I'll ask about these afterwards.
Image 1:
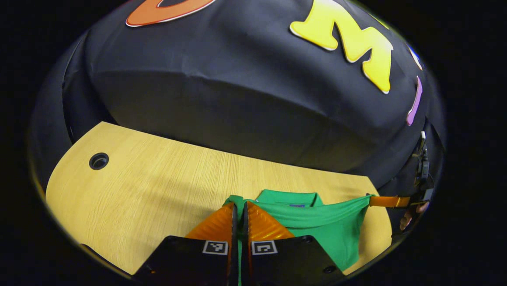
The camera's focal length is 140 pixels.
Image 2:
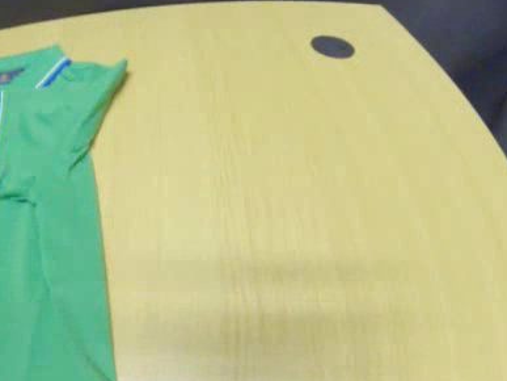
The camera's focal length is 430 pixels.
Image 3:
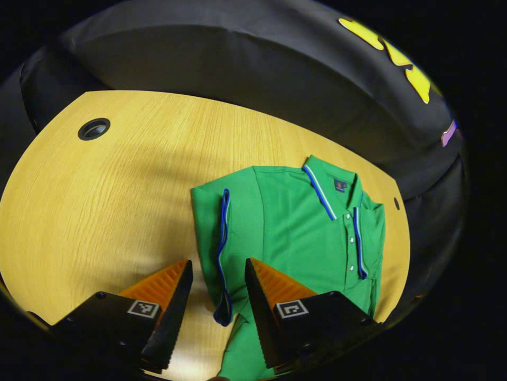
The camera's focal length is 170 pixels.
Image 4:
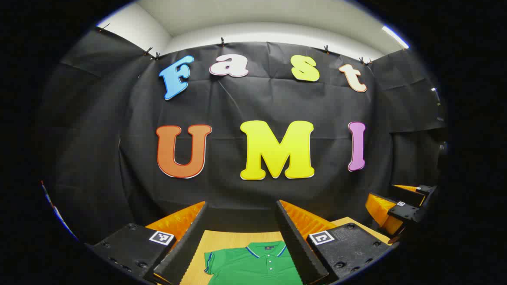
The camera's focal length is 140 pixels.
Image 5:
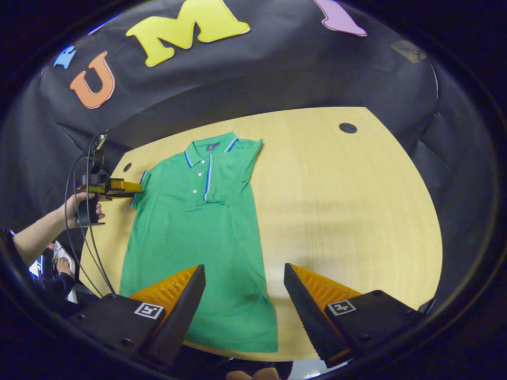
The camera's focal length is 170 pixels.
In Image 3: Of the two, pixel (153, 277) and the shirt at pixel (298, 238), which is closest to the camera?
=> Pixel (153, 277).
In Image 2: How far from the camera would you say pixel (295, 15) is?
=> ~0.542 m.
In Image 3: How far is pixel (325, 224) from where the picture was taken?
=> ~0.233 m.
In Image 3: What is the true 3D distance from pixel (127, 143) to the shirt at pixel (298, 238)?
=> ~0.257 m.
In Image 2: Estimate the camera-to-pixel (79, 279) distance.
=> ~0.262 m.
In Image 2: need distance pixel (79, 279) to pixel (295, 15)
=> ~0.479 m.
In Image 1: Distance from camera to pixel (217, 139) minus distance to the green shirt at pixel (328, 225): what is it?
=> ~0.104 m.
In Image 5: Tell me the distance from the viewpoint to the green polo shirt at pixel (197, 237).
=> ~0.308 m.
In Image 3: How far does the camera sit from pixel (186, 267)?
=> ~0.116 m.
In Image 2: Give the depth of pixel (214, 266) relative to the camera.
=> ~0.282 m.
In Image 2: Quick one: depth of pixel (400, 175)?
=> ~0.349 m.
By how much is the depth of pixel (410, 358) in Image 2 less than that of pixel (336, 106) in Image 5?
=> 0.225 m.
